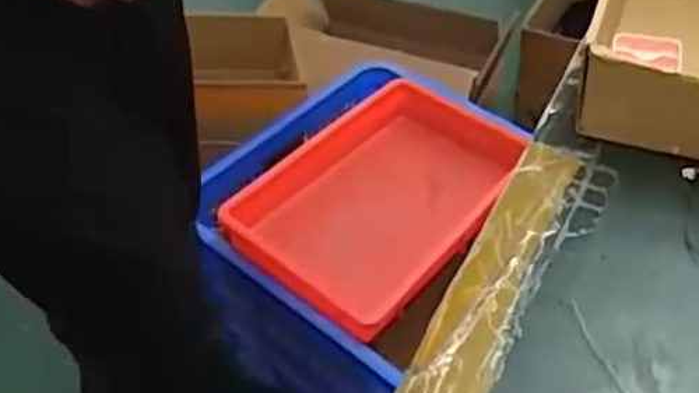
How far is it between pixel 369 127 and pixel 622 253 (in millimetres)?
671

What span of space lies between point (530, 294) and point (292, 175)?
2.010 feet

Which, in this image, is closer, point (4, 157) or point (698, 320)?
point (698, 320)

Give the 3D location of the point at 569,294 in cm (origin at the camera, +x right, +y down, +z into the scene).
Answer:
(11.7, 5.2, 43.2)

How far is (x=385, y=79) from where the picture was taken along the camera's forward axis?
1155mm

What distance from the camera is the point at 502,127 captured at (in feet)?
3.56

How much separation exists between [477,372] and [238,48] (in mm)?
975

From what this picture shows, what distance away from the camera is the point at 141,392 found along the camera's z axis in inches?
26.00

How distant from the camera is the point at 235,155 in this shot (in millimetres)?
1066

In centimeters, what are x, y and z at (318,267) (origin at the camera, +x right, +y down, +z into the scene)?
(-3.5, 8.1, 93.8)

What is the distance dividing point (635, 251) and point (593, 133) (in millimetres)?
89

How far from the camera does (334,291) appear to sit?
91.3cm

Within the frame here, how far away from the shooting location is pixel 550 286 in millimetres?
437

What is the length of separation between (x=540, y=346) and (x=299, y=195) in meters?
0.64

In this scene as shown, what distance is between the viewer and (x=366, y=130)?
1.09 meters

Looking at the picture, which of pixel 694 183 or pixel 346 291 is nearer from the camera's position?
pixel 694 183

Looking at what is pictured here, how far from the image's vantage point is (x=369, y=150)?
1.08 m

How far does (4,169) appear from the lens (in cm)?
54.8

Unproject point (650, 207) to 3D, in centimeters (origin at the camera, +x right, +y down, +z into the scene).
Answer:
(17.6, 0.7, 47.0)

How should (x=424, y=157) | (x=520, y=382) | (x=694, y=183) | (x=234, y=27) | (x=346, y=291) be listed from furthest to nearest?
(x=234, y=27) > (x=424, y=157) > (x=346, y=291) > (x=694, y=183) > (x=520, y=382)

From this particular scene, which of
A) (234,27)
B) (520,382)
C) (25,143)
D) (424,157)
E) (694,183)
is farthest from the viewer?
(234,27)

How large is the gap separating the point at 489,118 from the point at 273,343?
412 mm

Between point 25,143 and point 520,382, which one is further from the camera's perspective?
point 25,143
